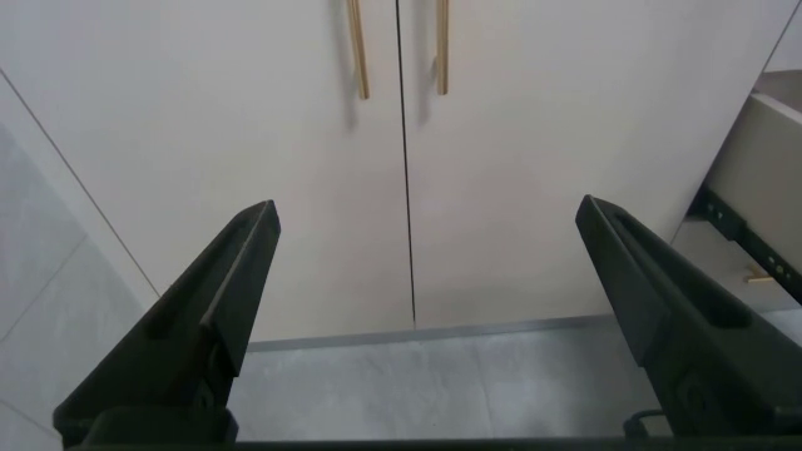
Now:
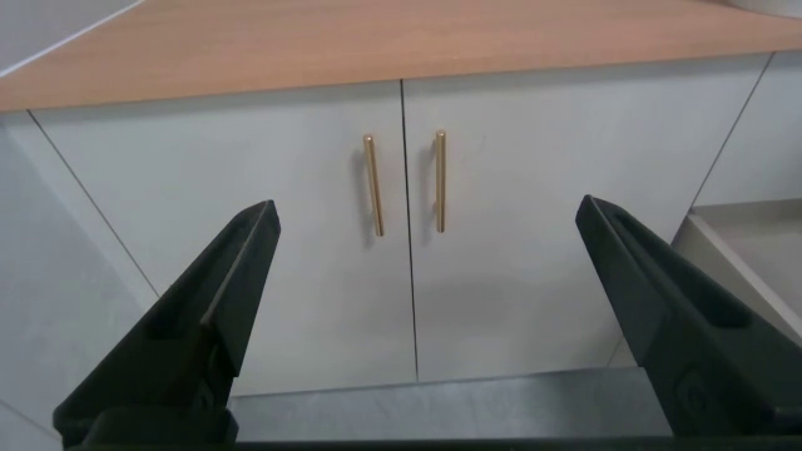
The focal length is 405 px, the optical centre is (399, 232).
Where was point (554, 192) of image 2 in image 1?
[586, 47]
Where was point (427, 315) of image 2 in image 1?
[426, 233]
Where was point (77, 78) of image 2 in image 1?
out of view
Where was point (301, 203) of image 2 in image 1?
[263, 53]
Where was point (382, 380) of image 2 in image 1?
[374, 326]
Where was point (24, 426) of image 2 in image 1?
out of view
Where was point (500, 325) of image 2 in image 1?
[513, 250]
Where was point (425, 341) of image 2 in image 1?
[423, 272]
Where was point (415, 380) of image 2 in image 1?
[412, 328]
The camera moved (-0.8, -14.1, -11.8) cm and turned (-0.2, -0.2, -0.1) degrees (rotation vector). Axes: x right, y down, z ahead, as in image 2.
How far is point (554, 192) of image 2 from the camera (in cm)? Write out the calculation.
In image 1: (586, 47)
Lens distortion: small
Corrected for the turn = (586, 47) rotated by (0.2, 0.2, 0.1) degrees = (588, 45)
Disparity in y = 45 − 192 = -147 px
Pixels from centre = 45 − 232 = -187 px
Depth = (focal length × move down − pixels from centre × move ahead) / disparity = (405 × (-14.1) − (-187) × (-11.8)) / (-147) = (-5710.5 − 2206.6) / (-147) = -7917.1 / (-147) = 53.9 cm
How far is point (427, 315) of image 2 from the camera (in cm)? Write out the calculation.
In image 1: (426, 233)
Lens distortion: small
Corrected for the turn = (426, 233) rotated by (0.2, 0.2, 0.1) degrees = (427, 232)
Disparity in y = 232 − 315 = -83 px
Pixels from centre = 232 − 232 = 0 px
Depth = (focal length × move down − pixels from centre × move ahead) / disparity = (405 × (-14.1) − 0 × (-11.8)) / (-83) = (-5710.5 − 0) / (-83) = -5710.5 / (-83) = 68.8 cm
